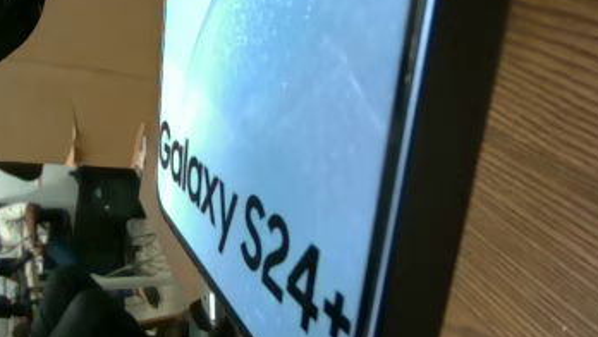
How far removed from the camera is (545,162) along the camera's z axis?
0.855 feet

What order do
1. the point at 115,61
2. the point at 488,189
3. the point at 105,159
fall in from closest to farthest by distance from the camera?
the point at 488,189
the point at 115,61
the point at 105,159

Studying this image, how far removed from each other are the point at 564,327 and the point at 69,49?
2.195 feet

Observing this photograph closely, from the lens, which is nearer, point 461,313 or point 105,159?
point 461,313

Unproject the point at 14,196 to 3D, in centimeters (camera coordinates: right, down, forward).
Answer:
(-178.6, 17.7, 331.2)

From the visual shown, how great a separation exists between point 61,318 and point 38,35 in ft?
4.525

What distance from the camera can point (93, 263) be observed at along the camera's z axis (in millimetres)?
3175

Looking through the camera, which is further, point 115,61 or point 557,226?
point 115,61

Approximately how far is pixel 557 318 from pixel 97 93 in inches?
26.29

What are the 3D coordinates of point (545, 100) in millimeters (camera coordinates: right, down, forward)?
(108, -30, 263)

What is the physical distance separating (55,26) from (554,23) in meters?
0.625

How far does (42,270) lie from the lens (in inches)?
90.05

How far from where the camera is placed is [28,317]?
6.771 ft

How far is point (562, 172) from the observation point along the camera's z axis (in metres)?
0.253

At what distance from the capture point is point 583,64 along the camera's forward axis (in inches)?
9.76

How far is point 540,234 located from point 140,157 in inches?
26.69

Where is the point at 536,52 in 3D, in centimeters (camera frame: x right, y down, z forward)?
(10.6, -5.2, 26.7)

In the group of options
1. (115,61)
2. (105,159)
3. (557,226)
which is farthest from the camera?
(105,159)

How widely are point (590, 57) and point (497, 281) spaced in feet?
0.353

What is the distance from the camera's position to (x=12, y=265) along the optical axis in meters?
2.278

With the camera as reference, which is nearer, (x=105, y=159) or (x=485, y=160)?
(x=485, y=160)

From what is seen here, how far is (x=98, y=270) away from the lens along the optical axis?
315.0 centimetres

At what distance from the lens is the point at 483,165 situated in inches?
11.39
